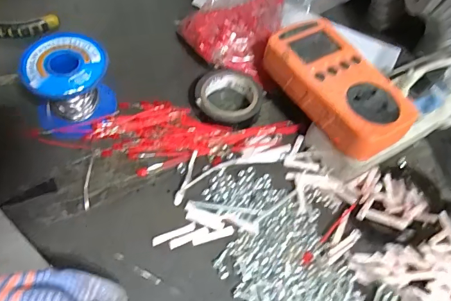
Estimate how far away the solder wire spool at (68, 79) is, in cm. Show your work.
Opposite edges: (67, 32), (67, 138)
Real size ~ 8.6 cm
Size in pixels = 138 - 32 = 106 px
Focal length ~ 390 px
Depth = focal length * real size / size in pixels = 390 * 8.6 / 106 = 31.6 cm
